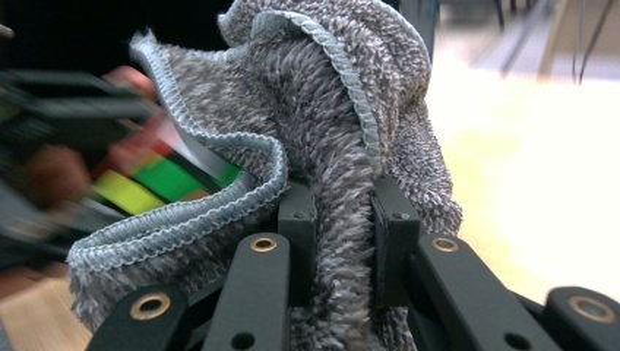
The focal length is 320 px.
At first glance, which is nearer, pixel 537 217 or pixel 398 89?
pixel 398 89

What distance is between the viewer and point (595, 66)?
1.196 metres

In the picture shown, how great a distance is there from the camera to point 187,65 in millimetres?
141

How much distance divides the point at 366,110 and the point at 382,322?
0.059 meters

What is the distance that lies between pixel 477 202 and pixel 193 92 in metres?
0.249

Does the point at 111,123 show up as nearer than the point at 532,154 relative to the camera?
Yes

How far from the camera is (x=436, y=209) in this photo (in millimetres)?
103

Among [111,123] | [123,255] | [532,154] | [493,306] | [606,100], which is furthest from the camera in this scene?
[606,100]

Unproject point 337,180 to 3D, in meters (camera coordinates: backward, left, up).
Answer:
(-0.089, -0.008, -0.002)

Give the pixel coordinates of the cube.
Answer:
[157,179]

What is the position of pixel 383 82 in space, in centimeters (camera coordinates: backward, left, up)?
(-9.5, -2.2, 2.8)

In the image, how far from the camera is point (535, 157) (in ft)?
1.029

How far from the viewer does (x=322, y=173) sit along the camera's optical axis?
93 millimetres

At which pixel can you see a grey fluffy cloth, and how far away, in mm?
[322,146], 94 mm

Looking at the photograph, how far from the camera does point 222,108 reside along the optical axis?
12.2 cm

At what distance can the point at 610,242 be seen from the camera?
0.227 m

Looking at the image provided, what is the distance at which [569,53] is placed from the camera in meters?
1.248

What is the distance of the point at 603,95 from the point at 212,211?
0.503 metres

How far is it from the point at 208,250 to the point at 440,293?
0.058 meters
